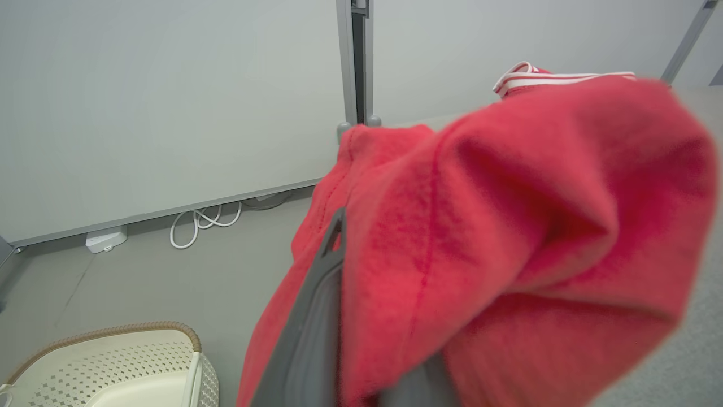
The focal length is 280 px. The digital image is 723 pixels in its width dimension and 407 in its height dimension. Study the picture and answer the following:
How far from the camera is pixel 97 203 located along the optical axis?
669mm

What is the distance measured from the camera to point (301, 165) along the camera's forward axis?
75.9 cm

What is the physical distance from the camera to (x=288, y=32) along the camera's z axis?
0.552 meters

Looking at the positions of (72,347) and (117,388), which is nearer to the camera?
(72,347)

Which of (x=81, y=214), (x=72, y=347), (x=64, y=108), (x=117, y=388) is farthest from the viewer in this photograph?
(x=81, y=214)

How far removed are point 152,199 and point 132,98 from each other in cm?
26.7

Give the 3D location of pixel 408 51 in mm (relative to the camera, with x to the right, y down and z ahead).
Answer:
(115, -351, 641)

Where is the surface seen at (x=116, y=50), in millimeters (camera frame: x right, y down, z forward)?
(-452, -281, 492)

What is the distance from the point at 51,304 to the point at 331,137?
79.1 cm

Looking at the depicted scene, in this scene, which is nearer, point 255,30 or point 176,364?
point 176,364

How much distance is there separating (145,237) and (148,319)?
0.927 ft

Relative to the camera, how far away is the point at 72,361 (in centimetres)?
41.6

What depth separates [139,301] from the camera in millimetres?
620

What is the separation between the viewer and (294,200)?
859mm

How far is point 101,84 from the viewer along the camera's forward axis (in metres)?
0.520

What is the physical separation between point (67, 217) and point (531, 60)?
4.192ft

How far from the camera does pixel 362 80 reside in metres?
0.659

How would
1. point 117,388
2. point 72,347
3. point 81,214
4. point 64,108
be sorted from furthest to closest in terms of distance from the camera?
point 81,214
point 64,108
point 117,388
point 72,347

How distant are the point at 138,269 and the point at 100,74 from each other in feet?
1.513

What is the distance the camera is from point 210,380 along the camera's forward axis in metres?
0.409

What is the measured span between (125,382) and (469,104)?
98.9cm

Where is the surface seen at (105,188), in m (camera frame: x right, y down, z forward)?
(-0.617, -0.031, 0.651)
